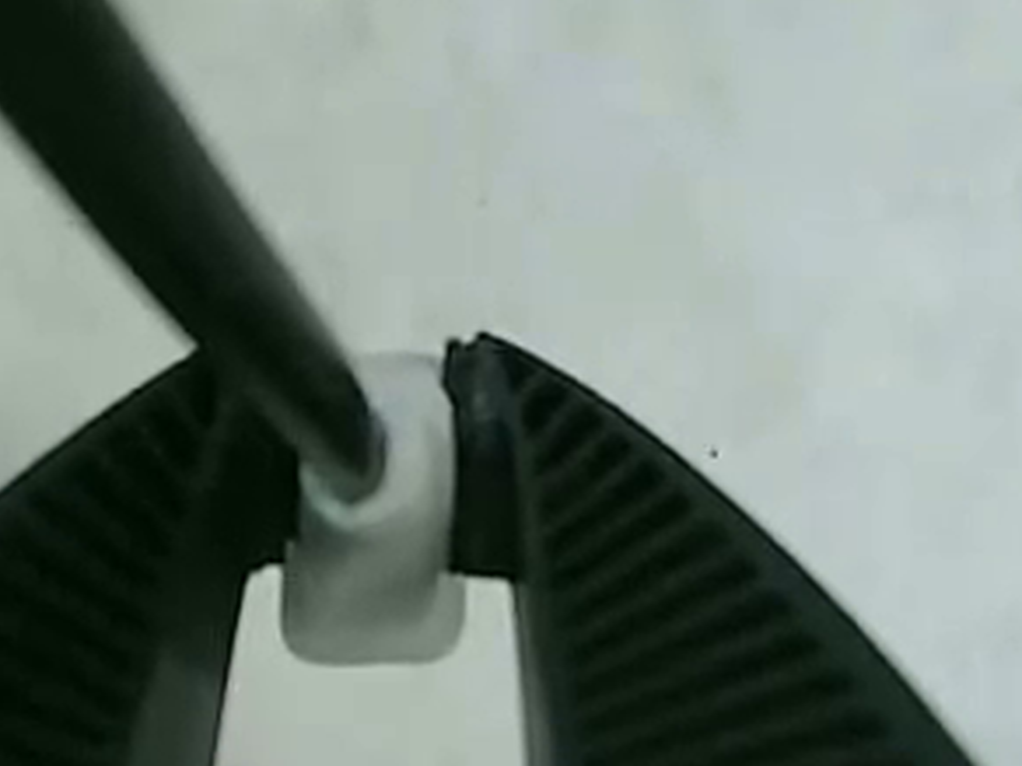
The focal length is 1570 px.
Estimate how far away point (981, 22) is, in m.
0.204
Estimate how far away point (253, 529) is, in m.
0.118
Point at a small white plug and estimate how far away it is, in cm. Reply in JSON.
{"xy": [369, 564], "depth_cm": 12.1}
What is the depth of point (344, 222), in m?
0.213
